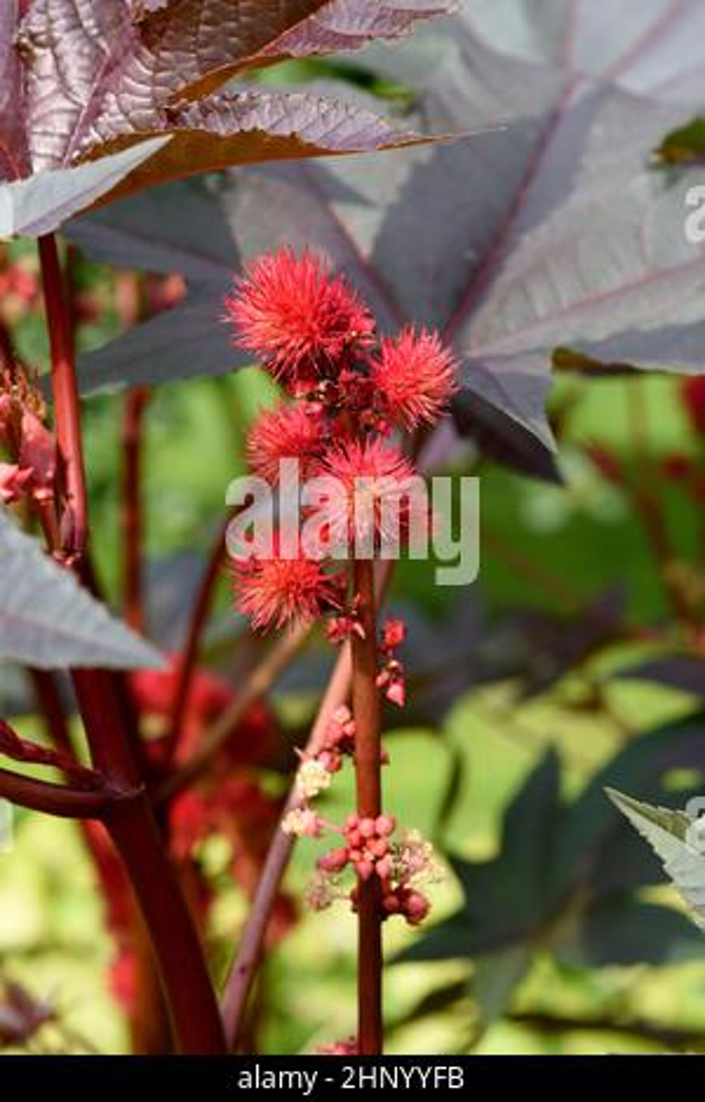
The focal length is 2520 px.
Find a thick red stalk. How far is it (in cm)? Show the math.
Location: (111, 729)
Endpoints: (41, 243), (189, 1046)
Apparent size = √((189 - 41)² + (1046 - 243)²) = 817 px
Real size ≈ 18.6 cm
Depth = focal length · real size / apparent size = 2520 · 18.6 / 817 = 57.4 cm
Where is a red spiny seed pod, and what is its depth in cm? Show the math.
Location: (297, 318)
Endpoints: (245, 276), (346, 353)
Apparent size = √((346 - 245)² + (353 - 276)²) = 127 px
Real size ≈ 2.7 cm
Depth = focal length · real size / apparent size = 2520 · 2.7 / 127 = 53.6 cm
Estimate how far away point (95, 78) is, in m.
0.564
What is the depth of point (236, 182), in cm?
70.7
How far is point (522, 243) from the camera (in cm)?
71.2
